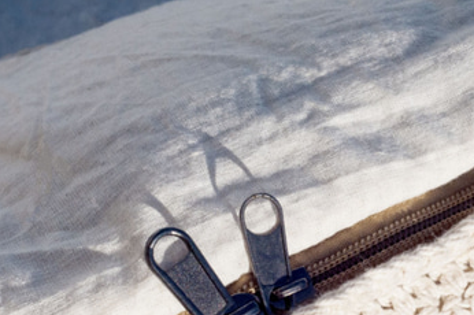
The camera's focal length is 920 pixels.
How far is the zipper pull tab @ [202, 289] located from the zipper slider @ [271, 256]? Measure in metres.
0.020
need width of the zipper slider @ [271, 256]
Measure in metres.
0.010
